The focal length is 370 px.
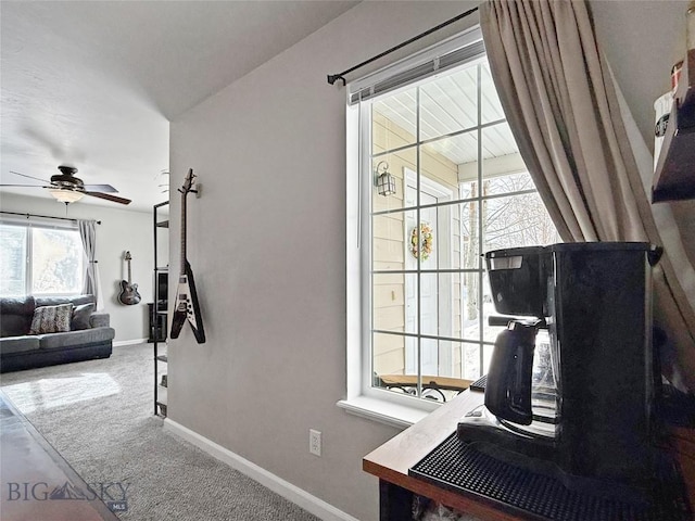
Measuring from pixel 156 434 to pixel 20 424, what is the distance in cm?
206

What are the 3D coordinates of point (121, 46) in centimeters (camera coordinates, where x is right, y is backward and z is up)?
(-125, -203, 119)

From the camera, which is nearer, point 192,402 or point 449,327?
point 449,327

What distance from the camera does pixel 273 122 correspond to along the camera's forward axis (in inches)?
84.7

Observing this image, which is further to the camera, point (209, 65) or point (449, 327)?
point (209, 65)

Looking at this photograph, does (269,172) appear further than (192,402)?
No

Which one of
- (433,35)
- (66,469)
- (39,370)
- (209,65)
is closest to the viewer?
(66,469)

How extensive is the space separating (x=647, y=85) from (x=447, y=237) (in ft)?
2.74

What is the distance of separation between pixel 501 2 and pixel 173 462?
2.97 meters

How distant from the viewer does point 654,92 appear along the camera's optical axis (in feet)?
3.42

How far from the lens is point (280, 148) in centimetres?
210

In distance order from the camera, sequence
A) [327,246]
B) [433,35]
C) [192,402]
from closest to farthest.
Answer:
[433,35] → [327,246] → [192,402]

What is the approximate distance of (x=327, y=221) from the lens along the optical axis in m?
1.86

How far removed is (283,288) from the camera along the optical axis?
81.0 inches

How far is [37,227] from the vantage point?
575 cm

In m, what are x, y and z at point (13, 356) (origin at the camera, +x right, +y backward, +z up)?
(-4.27, -4.69, -1.23)

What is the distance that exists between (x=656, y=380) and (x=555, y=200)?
57 centimetres

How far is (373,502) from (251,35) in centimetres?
239

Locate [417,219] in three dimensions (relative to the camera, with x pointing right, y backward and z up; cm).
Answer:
(33, -173, 19)

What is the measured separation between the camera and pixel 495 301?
87 cm

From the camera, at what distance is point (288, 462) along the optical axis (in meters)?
2.01

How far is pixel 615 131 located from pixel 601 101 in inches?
3.8

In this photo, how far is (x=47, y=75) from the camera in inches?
91.1
